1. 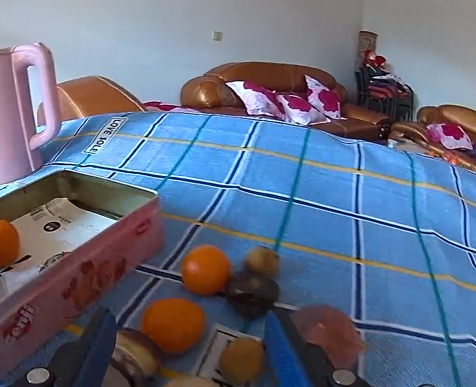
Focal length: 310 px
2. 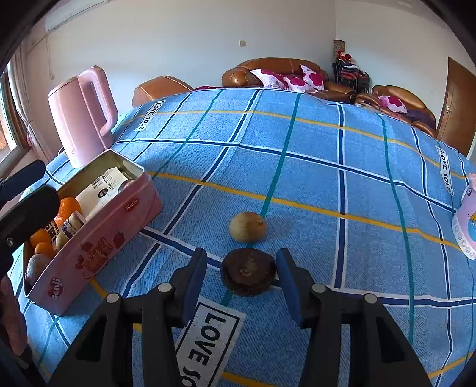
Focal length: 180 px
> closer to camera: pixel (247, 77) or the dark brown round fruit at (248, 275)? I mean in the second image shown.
The dark brown round fruit at (248, 275).
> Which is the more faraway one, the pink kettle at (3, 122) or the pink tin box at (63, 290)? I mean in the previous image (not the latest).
The pink kettle.
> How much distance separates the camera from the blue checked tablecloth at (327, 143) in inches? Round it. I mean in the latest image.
Approx. 9 inches.
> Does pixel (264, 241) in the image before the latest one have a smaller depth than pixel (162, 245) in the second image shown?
No.
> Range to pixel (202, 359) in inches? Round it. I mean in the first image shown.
Approx. 7 inches.
